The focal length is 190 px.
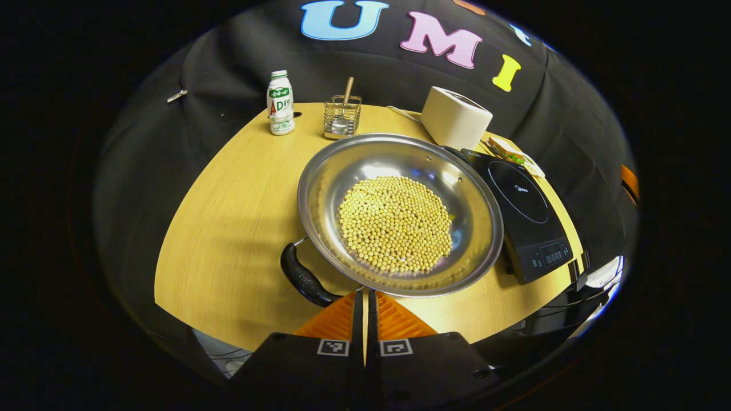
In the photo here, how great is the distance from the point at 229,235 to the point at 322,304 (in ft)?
0.627

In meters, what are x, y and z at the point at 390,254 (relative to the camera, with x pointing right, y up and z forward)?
(0.026, -0.065, 0.226)

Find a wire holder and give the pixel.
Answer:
(342, 116)

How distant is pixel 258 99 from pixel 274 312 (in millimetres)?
831

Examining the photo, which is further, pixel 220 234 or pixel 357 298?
pixel 220 234

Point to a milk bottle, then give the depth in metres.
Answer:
[280, 103], 0.329 metres

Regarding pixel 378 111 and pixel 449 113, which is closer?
pixel 449 113

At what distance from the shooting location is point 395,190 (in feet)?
0.964

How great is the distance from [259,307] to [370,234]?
0.605ft

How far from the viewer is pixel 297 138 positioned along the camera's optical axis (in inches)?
15.86

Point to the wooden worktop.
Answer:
(228, 228)

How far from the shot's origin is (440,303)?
0.654 ft

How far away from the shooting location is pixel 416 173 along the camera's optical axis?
1.029 ft

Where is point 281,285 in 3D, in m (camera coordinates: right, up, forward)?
(-0.108, -0.105, 0.191)

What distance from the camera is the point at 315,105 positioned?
1.878 ft

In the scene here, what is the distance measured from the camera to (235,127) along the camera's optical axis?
59.2 cm

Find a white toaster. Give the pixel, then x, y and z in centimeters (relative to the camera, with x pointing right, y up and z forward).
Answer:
[455, 116], at (21.3, 26.1, 36.6)

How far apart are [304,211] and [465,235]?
0.221 meters

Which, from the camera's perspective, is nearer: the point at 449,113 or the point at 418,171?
the point at 418,171

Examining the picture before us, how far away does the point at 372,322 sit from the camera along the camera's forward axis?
95mm

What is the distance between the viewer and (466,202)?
27.0 centimetres
